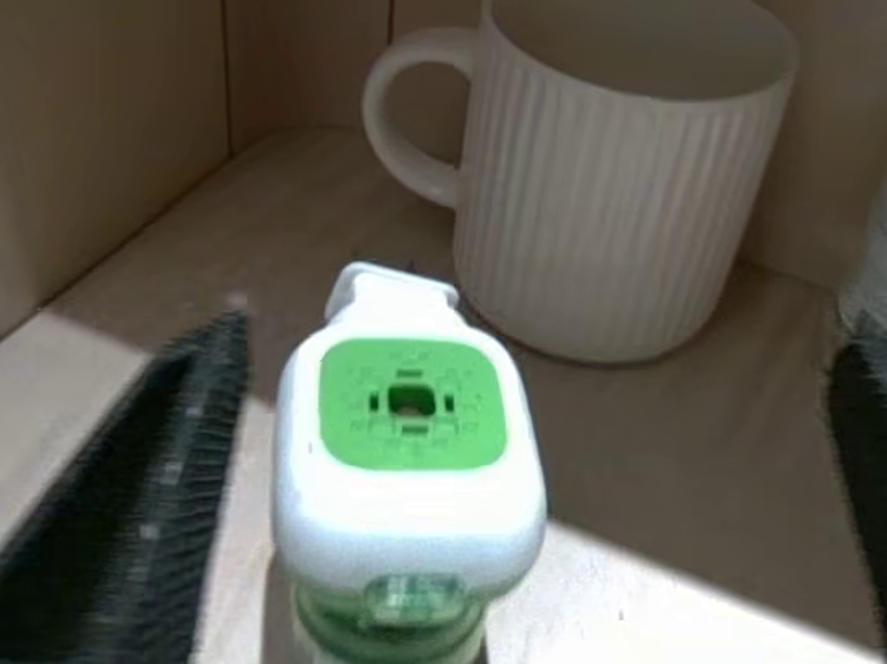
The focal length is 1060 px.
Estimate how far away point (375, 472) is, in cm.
18.3
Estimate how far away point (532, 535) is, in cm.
18.5
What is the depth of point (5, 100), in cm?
27.9
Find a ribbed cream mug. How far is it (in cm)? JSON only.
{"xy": [579, 186], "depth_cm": 29.5}
